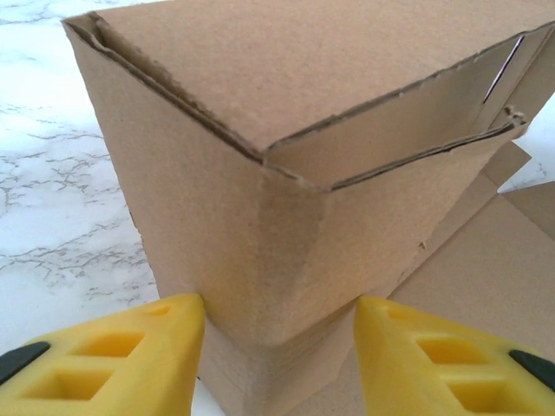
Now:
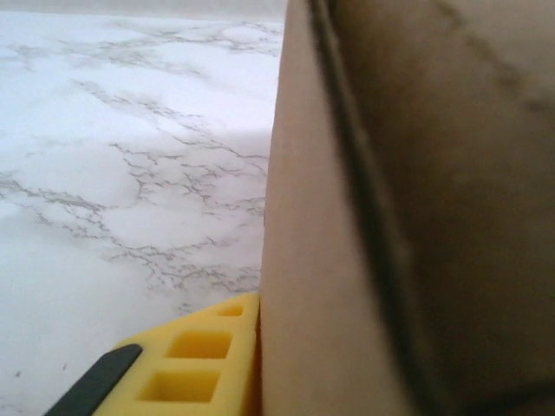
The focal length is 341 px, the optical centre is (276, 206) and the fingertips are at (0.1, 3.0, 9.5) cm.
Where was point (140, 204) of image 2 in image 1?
[11, 210]
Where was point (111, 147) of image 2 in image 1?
out of view
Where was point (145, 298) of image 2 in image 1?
[48, 295]
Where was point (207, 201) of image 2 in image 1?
[86, 190]
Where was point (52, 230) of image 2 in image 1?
out of view
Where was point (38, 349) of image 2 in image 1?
out of view
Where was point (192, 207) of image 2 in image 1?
[72, 200]
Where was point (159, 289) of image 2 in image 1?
[61, 283]
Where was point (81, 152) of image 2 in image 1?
out of view
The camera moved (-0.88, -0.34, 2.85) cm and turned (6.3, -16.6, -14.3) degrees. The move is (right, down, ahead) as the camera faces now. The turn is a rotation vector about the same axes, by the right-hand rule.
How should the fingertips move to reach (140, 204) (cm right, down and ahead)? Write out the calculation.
In image 1: (11, 210)
Lens distortion: small
Corrected for the turn = (11, 210) rotated by (-6.3, 16.6, 14.3) degrees = (145, 199)
Parallax in x = 145 − 140 = 5 px, too small to triangulate
Estimated depth ≈ 20.3 cm
Right of the camera = (x − centre x) × depth ÷ focal length = (140 − 276) × 20.3 ÷ 341 = -8.1 cm
Down from the camera = (y − centre y) × depth ÷ focal length = (204 − 206) × 20.3 ÷ 341 = -0.1 cm
Offset = (right, down, depth) − fingertips = (-8.1, -0.1, 20.3) − (0.1, 3.0, 9.5) = (-8.2, -3.1, 10.8) cm
Is that point where the fingertips would close? no
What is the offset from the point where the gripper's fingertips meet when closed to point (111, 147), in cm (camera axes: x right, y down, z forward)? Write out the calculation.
In image 1: out of view, so can't triangulate
Estimated depth ≈ 22.7 cm
Right of the camera = (x − centre x) × depth ÷ focal length = (111 − 276) × 22.7 ÷ 341 = -11.0 cm
Down from the camera = (y − centre y) × depth ÷ focal length = (147 − 206) × 22.7 ÷ 341 = -3.9 cm
Offset = (right, down, depth) − fingertips = (-11.0, -3.9, 22.7) − (0.1, 3.0, 9.5) = (-11.1, -6.9, 13.2) cm
Is that point where the fingertips would close? no
